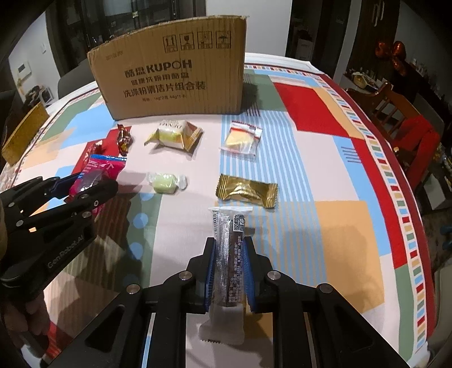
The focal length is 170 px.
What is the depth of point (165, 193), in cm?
17.5
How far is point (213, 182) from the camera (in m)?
0.18
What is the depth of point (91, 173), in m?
0.12
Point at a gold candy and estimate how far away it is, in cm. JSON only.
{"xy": [236, 188], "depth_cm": 16.8}
